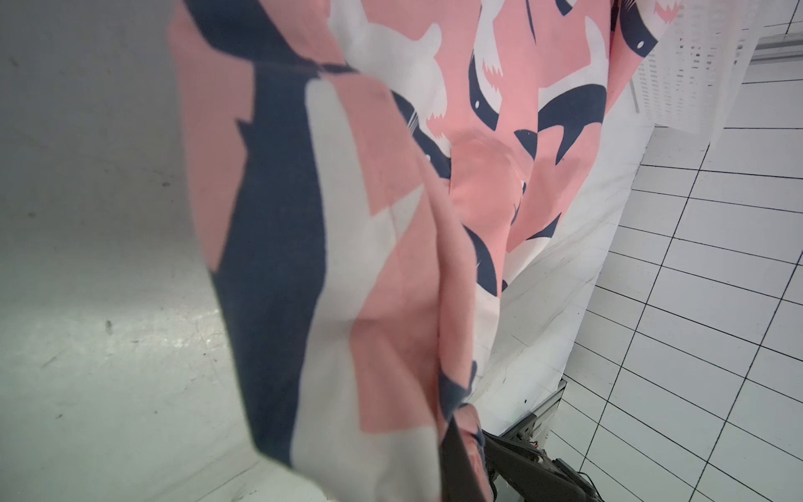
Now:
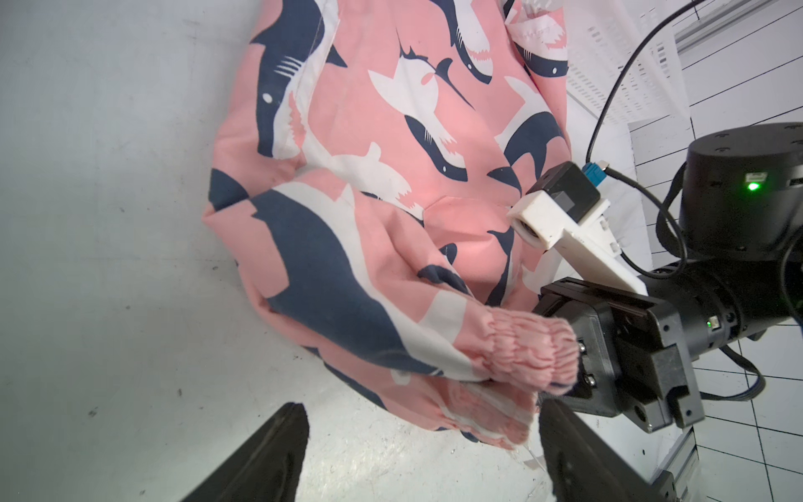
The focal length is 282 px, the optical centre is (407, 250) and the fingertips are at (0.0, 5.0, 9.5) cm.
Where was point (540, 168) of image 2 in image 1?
[565, 150]
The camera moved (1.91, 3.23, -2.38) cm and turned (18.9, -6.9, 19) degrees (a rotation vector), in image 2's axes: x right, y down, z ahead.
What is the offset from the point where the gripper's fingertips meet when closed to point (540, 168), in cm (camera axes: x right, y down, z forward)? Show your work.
In image 1: (565, 150)
Lens distortion: small, but non-square pixels can throw off triangulation
Depth by eye ≈ 28.3 cm
Right of the camera ≈ 13.5 cm
Down from the camera ≈ -7.7 cm
From the fingertips = (right, down, depth) - fingertips = (13.5, -7.7, 28.3) - (0.0, 5.0, 9.5) = (13.5, -12.7, 18.8) cm
Between the fingers? no
